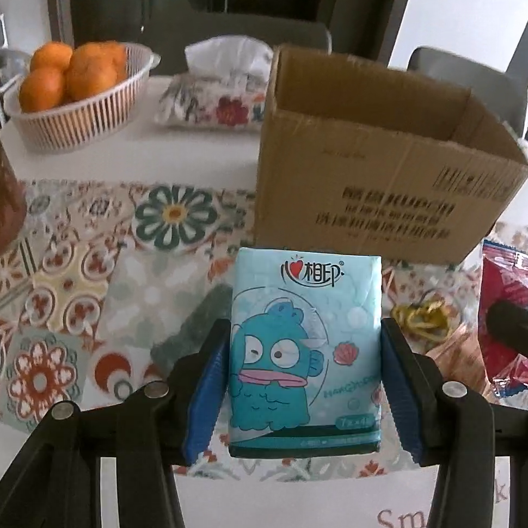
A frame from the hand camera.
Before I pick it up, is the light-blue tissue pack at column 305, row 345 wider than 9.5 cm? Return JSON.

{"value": false}

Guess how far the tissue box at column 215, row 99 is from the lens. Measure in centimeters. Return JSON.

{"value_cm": 40.7}

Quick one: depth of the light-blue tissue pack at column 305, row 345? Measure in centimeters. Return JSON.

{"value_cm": 10.1}

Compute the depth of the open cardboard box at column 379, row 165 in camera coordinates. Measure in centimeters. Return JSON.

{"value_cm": 24.0}

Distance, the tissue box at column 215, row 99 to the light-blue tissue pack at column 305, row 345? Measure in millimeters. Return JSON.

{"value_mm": 396}

